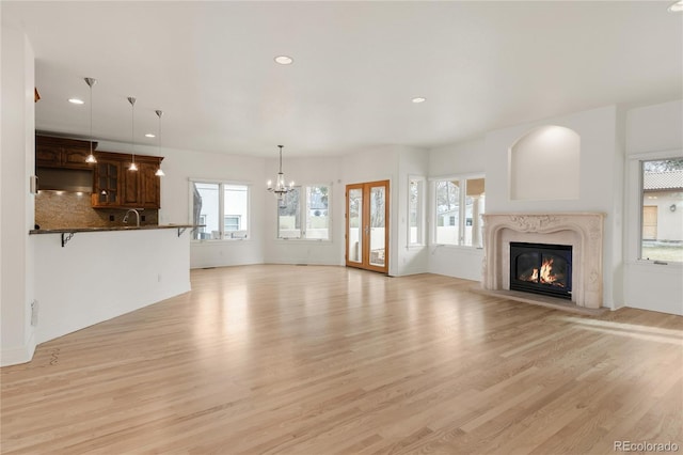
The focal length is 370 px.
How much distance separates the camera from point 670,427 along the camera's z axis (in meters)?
2.33

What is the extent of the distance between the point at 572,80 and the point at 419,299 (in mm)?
3591

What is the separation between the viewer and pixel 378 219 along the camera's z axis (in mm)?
8797

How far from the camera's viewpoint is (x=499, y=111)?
5570 millimetres

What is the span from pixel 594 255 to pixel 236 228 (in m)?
8.00

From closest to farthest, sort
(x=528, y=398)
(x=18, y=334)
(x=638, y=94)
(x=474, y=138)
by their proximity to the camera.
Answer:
(x=528, y=398) < (x=18, y=334) < (x=638, y=94) < (x=474, y=138)

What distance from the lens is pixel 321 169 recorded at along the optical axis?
9.95 metres

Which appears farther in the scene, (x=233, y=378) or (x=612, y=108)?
(x=612, y=108)

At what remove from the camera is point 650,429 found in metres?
2.30

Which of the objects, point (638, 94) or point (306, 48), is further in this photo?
point (638, 94)

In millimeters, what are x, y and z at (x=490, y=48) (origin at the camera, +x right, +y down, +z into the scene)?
(1425, -1711, 3518)

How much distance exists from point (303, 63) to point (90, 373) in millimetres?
3486

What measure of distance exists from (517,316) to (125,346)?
469cm

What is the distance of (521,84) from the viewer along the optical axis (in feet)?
14.7

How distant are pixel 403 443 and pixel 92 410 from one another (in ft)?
6.75

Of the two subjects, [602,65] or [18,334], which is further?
[602,65]

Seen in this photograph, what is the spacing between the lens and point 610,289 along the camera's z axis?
210 inches

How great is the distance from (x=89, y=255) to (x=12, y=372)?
1.59 meters

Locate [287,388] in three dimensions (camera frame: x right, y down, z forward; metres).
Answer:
(-0.41, 1.23, 2.81)

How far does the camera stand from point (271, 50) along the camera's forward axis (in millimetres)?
3574

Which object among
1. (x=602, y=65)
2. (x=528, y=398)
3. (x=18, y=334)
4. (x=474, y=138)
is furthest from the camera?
(x=474, y=138)

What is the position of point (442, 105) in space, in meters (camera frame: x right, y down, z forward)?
(1.45, -1.76, 5.29)

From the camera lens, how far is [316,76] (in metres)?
4.21
